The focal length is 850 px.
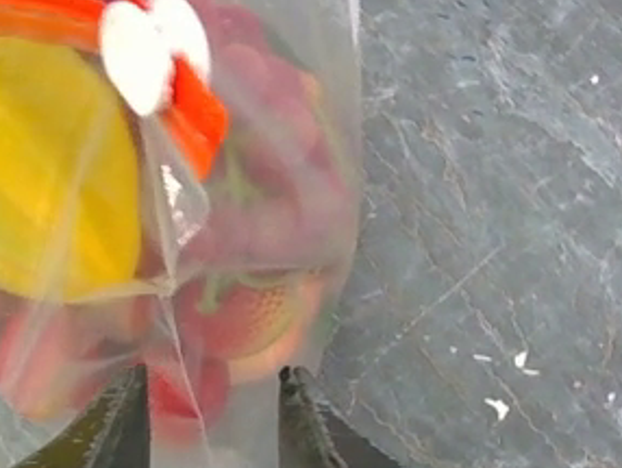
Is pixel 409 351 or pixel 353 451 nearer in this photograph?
pixel 353 451

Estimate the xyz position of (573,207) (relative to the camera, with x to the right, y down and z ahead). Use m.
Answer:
(0.123, -0.012, 0.418)

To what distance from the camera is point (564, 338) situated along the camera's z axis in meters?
0.390

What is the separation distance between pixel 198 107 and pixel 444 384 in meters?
0.277

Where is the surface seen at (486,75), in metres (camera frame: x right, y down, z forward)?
(0.086, -0.079, 0.441)

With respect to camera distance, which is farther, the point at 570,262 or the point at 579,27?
the point at 579,27

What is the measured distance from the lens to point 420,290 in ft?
1.272

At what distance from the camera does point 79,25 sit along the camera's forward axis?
121 millimetres

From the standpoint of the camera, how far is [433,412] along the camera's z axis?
366mm

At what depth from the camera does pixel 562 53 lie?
45.4 cm

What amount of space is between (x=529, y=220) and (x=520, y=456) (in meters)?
0.111

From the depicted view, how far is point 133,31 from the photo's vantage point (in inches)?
4.45

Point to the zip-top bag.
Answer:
[279,192]

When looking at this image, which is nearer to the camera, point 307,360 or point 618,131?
point 307,360

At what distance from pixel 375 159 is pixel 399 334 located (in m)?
0.086

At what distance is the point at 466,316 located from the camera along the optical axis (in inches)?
15.19

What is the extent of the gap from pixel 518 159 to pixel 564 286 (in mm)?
66

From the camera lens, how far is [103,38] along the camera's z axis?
117mm
